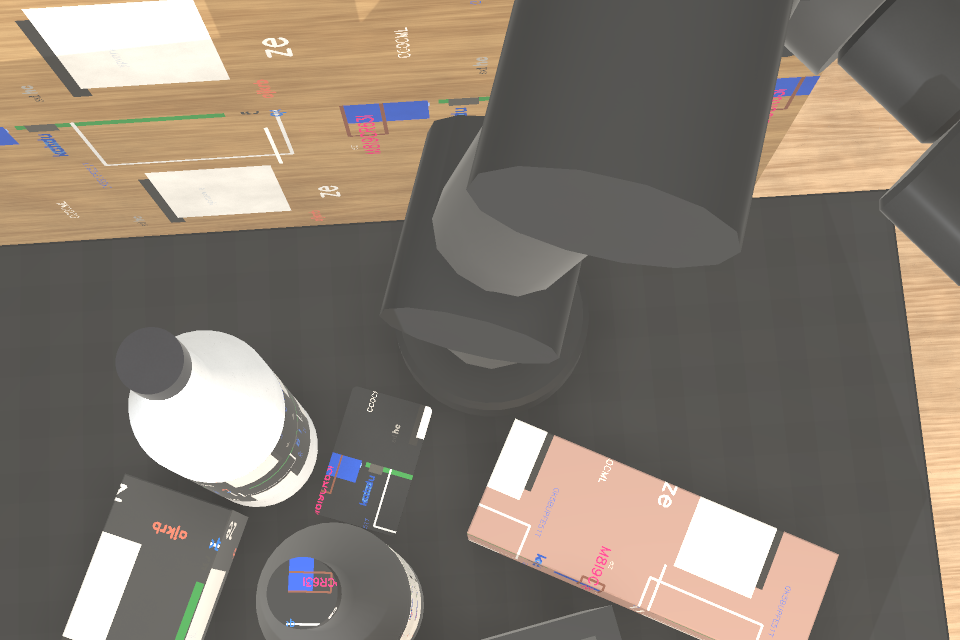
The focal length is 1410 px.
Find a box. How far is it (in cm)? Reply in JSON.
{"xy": [648, 543], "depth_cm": 82.6}
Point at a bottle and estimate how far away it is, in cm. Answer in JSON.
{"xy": [340, 593], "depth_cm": 60.6}
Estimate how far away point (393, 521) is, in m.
0.899
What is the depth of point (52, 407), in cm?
91.7
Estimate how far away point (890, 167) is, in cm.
171.1
